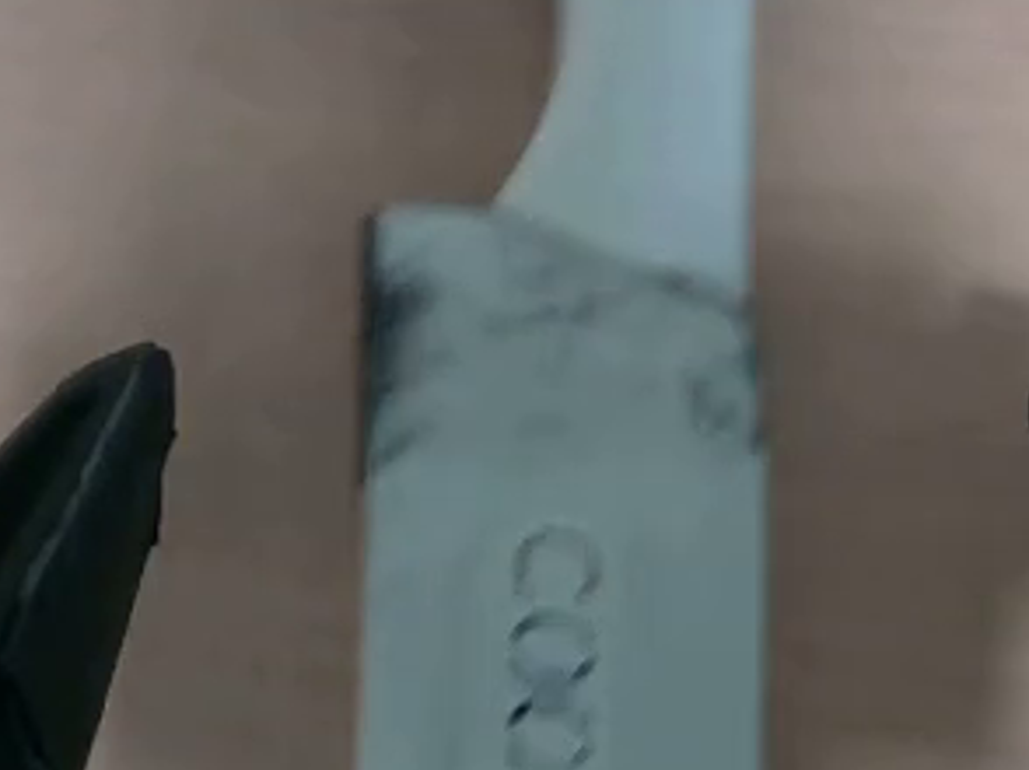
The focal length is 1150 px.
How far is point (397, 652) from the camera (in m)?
0.123
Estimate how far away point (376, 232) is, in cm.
13.0
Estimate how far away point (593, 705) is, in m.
0.120
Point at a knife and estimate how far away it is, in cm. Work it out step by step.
Position in the image: (568, 484)
Endpoints: (366, 393), (758, 404)
Apparent span = sqrt((758 - 366)^2 + (404 - 393)^2) = 392 px
Real span: about 4.4 cm
Depth = focal length * real span / apparent span = 1150 * 4.4 / 392 = 12.9 cm
